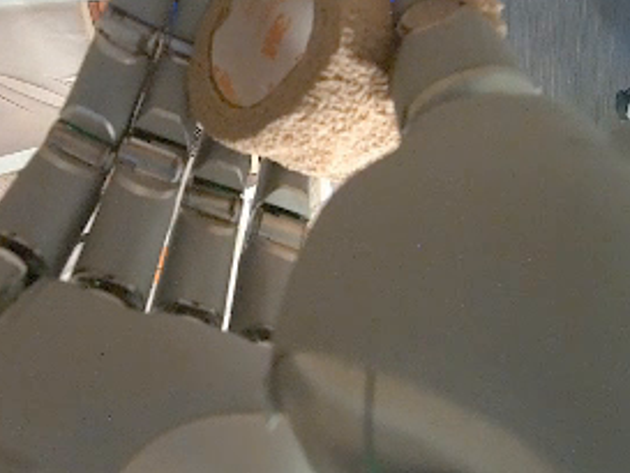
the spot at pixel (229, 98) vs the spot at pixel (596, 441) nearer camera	The spot at pixel (596, 441).
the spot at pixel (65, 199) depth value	0.090 m.
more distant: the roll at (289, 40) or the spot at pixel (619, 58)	The spot at pixel (619, 58).
